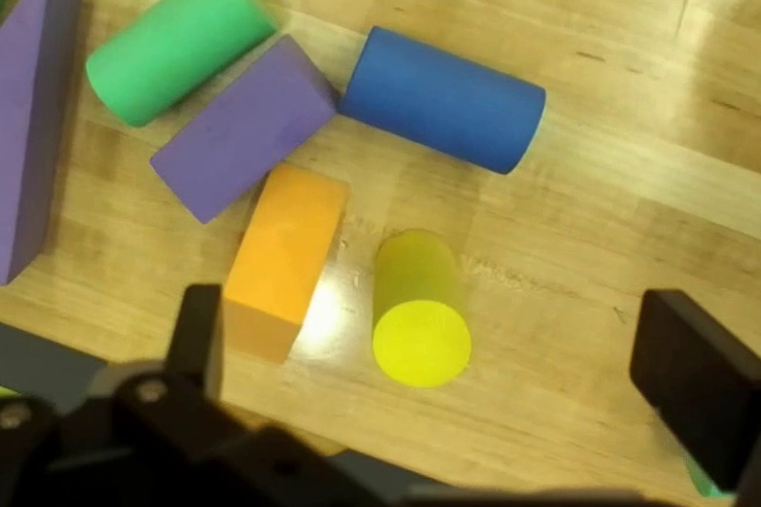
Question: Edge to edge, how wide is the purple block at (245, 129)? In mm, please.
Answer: About 37 mm

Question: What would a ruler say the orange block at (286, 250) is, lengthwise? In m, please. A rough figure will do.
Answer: About 0.09 m

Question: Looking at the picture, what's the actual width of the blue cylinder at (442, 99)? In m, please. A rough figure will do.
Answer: About 0.04 m

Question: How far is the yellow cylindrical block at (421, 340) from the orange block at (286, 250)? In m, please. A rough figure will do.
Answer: About 0.07 m

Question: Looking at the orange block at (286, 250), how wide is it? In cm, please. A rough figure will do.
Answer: About 4 cm

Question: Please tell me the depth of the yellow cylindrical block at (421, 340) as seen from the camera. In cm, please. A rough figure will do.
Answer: About 28 cm

